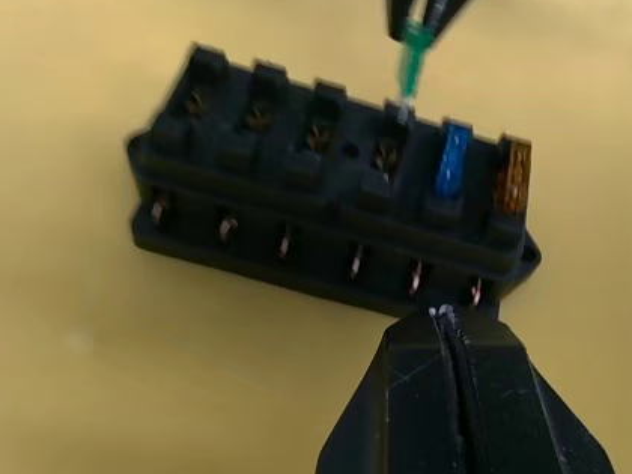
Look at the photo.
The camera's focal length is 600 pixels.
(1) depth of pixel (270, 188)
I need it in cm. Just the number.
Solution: 13.6
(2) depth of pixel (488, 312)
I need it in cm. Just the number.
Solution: 14.5
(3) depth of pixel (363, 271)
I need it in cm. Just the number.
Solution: 14.4
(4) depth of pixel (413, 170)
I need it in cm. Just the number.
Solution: 14.2
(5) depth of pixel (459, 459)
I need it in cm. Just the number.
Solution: 5.8
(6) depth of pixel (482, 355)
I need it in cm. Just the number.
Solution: 7.0
